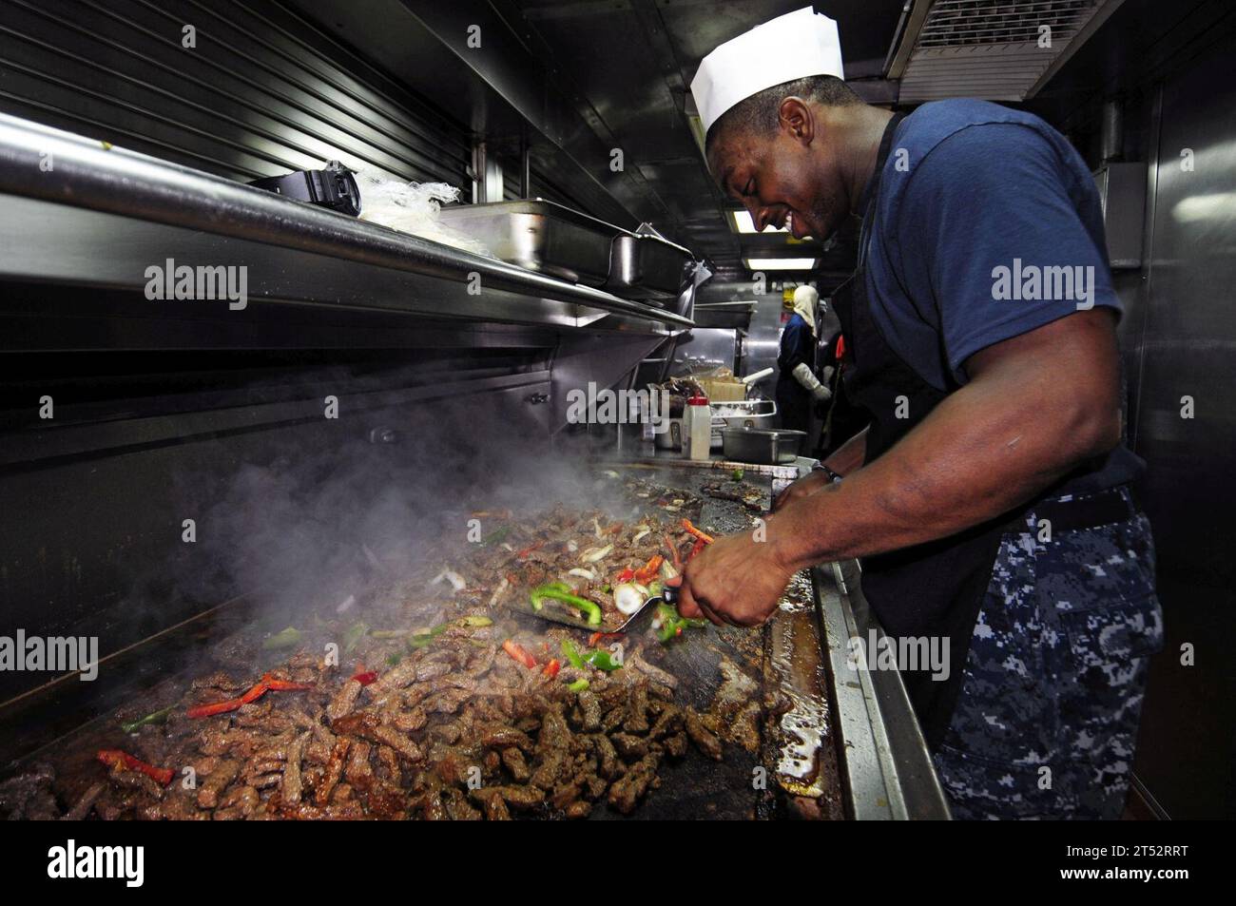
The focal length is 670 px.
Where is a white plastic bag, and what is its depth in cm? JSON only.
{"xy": [415, 210], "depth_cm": 85.5}
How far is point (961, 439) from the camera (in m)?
0.587
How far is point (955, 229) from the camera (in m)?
0.614
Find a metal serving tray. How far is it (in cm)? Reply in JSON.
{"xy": [542, 238], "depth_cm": 96.5}
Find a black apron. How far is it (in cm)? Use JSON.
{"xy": [931, 565], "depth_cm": 80.4}
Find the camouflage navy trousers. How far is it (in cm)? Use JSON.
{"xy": [1054, 676], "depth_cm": 74.4}
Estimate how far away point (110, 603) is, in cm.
77.9
